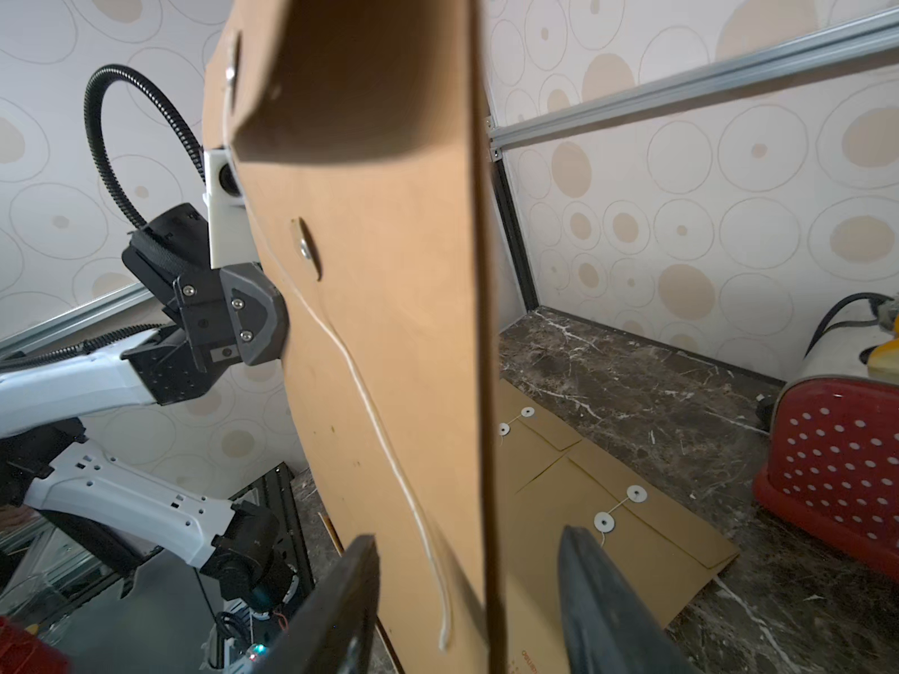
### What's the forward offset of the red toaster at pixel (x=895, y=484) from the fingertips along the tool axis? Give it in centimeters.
17.5 cm more.

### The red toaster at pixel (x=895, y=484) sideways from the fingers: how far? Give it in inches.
Estimate: 14.2 in to the right.

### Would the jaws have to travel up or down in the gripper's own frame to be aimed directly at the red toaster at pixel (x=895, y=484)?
It's down in the gripper's frame.

